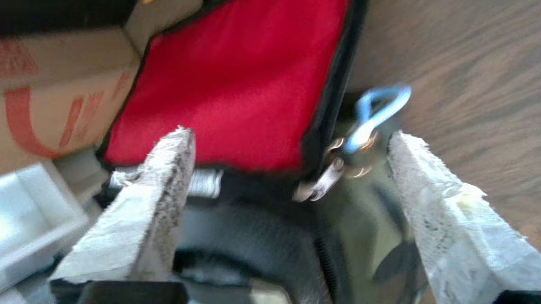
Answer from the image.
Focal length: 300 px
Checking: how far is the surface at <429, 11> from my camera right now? The depth is 23.0 cm.
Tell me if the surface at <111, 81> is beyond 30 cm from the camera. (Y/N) Y
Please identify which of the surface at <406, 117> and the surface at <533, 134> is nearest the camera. I'd say the surface at <533, 134>.
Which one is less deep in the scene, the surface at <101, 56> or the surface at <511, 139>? That's the surface at <511, 139>.
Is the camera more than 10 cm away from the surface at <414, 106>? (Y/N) Y
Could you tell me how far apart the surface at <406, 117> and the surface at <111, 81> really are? About 38.6 cm, straight-line.
